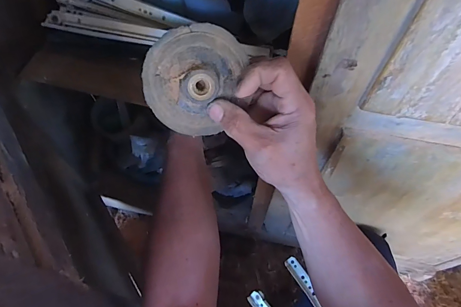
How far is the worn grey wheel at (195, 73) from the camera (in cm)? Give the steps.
Edges: (195, 23), (195, 136)
Physical size ≈ 9.3 cm
Apparent size = 136 − 23 = 113 px
Focal length ≈ 320 px
Distance from the camera = focal length × physical size / apparent size = 320 × 9.3 / 113 = 26.3 cm
